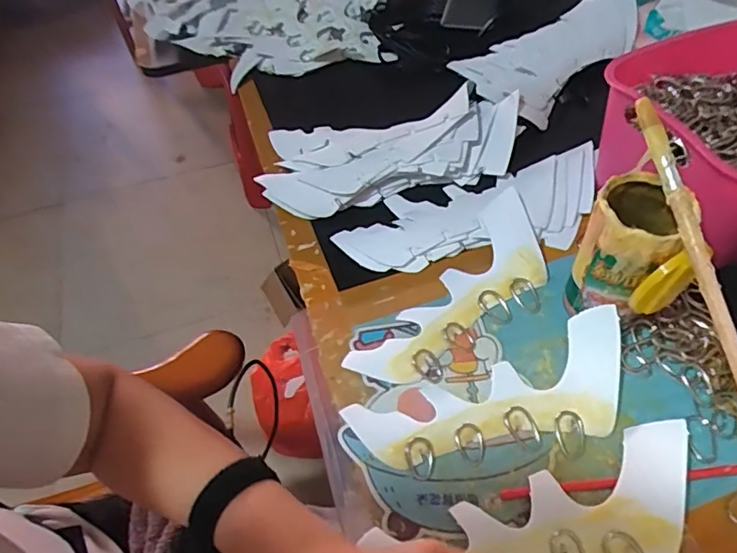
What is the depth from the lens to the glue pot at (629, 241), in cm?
41.1
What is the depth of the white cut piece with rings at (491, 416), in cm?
39.8
